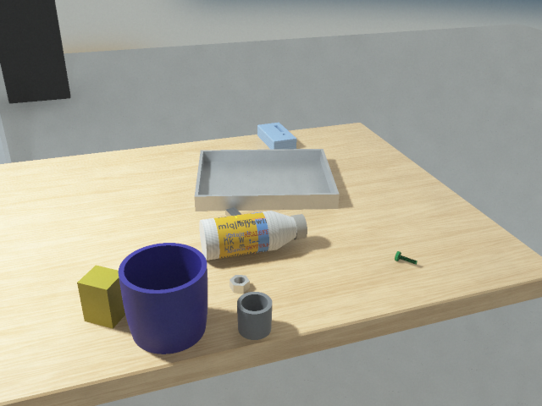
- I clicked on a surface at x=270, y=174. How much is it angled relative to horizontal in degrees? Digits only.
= 0
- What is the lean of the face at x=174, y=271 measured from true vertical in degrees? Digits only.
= 2
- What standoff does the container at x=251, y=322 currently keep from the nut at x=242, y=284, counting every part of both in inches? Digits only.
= 1.6
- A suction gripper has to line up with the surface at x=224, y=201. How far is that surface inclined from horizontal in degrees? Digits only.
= 90
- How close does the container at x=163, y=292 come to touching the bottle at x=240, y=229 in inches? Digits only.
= 2.6
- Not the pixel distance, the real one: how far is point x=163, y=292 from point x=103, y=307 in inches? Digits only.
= 3.7
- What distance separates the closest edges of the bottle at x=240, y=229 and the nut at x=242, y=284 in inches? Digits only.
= 1.4
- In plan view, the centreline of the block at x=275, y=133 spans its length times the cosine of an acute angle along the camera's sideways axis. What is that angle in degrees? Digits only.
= 69
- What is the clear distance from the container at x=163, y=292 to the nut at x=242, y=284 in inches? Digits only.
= 1.8
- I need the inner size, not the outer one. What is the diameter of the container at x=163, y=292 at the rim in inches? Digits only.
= 2.8
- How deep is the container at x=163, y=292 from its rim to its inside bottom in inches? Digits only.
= 2.8
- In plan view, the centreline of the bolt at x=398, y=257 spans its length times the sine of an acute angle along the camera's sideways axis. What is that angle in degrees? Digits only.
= 56
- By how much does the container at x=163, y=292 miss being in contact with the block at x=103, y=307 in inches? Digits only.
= 0.4
